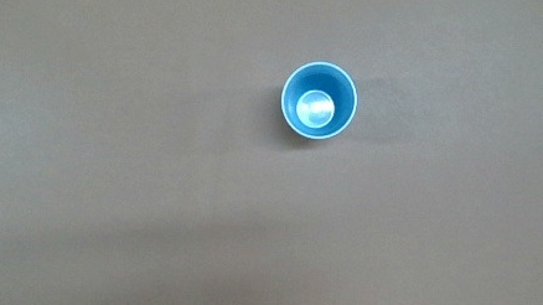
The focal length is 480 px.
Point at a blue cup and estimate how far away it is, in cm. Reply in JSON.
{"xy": [320, 94], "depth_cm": 58.7}
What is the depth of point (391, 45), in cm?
59.5
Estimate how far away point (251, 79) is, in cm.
60.5
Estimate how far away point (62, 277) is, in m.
0.650
